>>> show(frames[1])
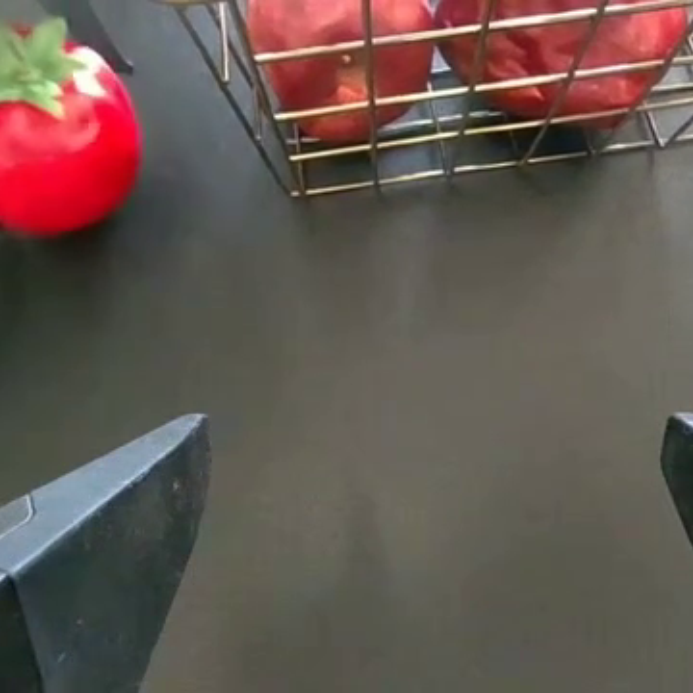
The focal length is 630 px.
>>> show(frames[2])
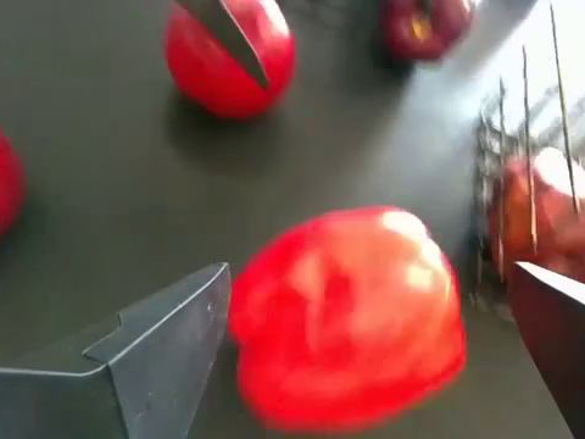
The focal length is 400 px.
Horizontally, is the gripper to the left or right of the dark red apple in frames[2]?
left
